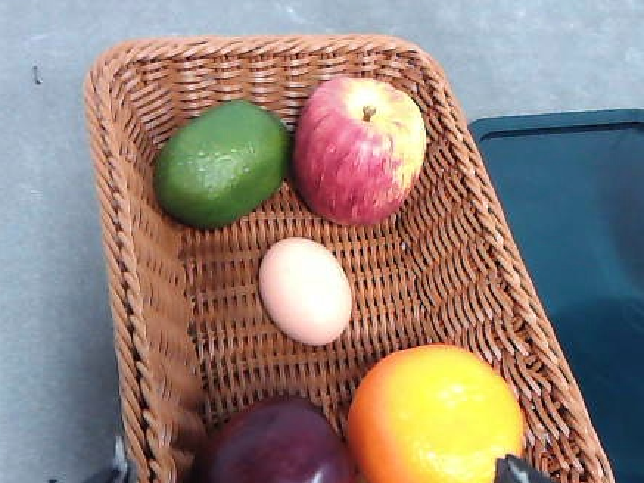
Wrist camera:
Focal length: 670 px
Query: If every pixel's x is replaced by image width minus x, does the apple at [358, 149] then sit to the right or left of the green fruit at [224, 162]?
a) left b) right
Result: a)
Query: If you cropped inward from the left edge of this photo, which would be cut off first, the green fruit at [224, 162] or the apple?
a) the apple b) the green fruit
Result: b)
Query: If you scatter-plot the objects' pixel coordinates on matplotlib's default y-up axes without inverting them, which of the egg at [304, 281] or the green fruit at [224, 162] is plotted lower?
a) the green fruit b) the egg
Result: a)
